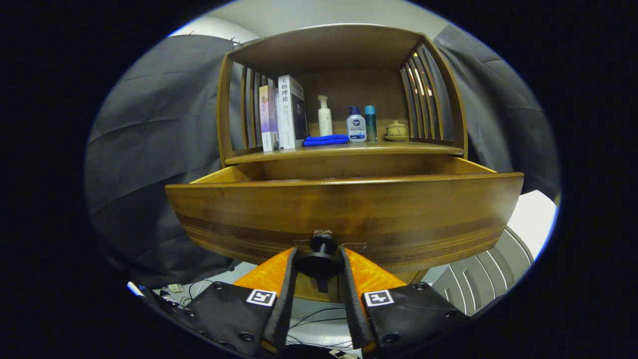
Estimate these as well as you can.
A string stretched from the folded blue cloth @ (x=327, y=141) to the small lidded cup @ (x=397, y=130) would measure 23 centimetres.
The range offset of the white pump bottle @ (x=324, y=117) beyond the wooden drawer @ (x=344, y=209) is 34 centimetres.
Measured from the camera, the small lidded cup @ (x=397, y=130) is 46 centimetres away.
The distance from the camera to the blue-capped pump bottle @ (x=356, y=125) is 47 centimetres.
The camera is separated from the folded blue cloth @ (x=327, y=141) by 45 centimetres.
